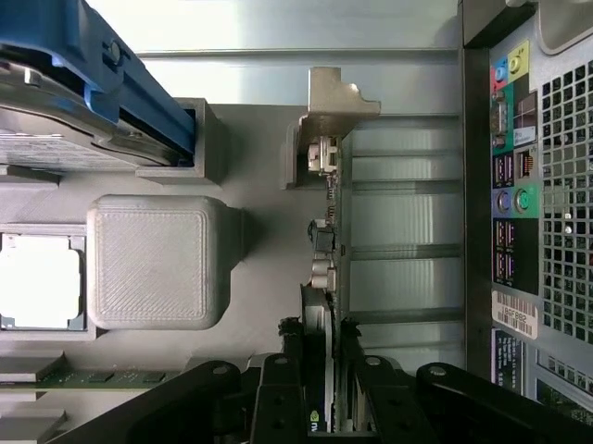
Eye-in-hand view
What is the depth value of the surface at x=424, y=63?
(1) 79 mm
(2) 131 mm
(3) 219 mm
3
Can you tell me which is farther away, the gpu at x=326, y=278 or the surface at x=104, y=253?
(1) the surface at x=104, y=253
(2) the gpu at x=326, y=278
2
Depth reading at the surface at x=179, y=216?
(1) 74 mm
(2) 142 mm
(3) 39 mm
1
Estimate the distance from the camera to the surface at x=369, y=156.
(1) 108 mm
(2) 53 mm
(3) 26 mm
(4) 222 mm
4
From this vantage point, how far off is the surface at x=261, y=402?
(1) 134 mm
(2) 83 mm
2
